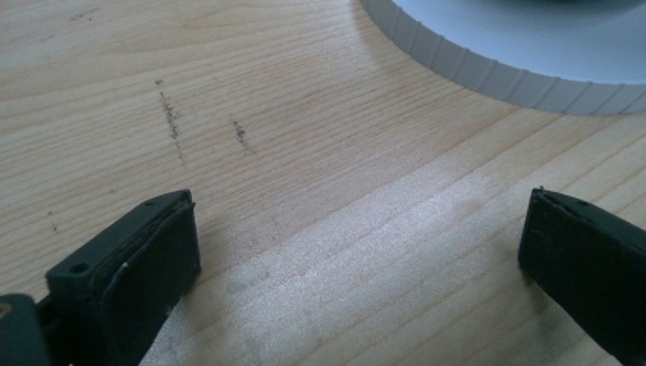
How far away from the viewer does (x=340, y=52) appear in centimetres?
14.5

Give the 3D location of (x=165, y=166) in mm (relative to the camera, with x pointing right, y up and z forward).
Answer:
(-56, 6, 118)

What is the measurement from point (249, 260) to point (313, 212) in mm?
25

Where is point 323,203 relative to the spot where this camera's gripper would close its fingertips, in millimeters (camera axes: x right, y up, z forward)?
(-9, 1, -1)

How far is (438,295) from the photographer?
9.9 cm

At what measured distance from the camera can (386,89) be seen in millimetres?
136

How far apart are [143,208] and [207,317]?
0.04 meters

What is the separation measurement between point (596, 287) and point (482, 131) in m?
0.07

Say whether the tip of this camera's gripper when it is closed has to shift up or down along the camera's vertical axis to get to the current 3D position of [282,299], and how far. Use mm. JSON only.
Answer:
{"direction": "down", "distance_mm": 27}

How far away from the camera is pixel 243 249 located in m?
0.10

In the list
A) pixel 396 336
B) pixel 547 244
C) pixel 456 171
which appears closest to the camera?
pixel 547 244

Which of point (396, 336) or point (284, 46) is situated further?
point (284, 46)

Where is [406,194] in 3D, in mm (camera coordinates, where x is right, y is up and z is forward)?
(28, -4, 114)

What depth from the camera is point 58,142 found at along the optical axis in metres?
0.12

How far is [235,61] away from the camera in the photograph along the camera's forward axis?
0.465ft

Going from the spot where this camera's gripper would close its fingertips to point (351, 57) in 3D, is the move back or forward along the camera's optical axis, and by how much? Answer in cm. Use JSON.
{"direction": "forward", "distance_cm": 3.0}

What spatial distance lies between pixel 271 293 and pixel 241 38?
0.366 ft

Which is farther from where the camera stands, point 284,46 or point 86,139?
point 284,46

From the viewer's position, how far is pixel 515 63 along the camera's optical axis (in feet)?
0.40

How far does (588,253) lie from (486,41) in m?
0.10

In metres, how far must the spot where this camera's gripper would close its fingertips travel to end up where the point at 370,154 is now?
0.02

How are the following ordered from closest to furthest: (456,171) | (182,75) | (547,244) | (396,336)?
(547,244) → (396,336) → (456,171) → (182,75)

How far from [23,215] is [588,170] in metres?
0.20

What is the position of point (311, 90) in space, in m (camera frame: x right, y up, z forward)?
(-0.005, 0.038, 0.135)

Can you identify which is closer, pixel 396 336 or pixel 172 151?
pixel 396 336

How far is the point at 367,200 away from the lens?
112 mm

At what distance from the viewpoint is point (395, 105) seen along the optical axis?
13.2 cm
